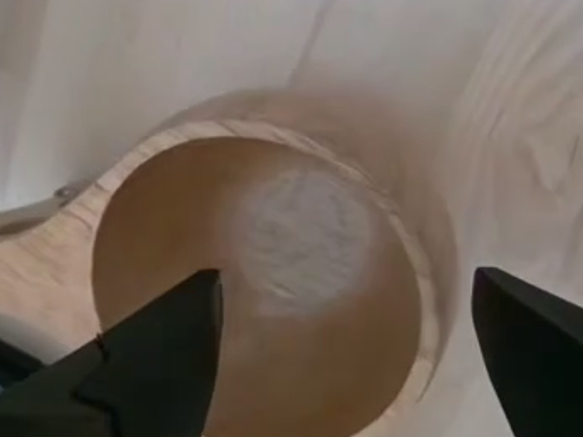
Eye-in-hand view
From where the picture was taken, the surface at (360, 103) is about 6.5 in away.
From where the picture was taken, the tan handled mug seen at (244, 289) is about 7.2 in away.
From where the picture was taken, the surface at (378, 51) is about 6.3 in away.
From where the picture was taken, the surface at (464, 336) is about 7.0 in away.
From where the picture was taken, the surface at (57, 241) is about 5.1 in away.
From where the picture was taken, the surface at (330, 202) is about 6.9 in away.
